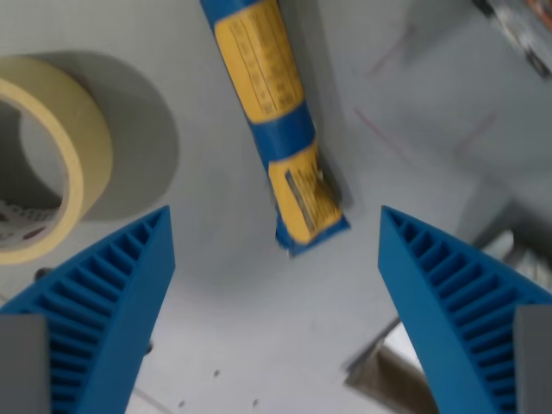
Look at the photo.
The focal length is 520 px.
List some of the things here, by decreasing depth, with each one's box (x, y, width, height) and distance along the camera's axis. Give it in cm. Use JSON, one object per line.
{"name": "masking tape roll", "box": [0, 57, 113, 208], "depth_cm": 25.3}
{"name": "blue yellow wrapped bar", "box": [200, 0, 149, 255], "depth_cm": 23.7}

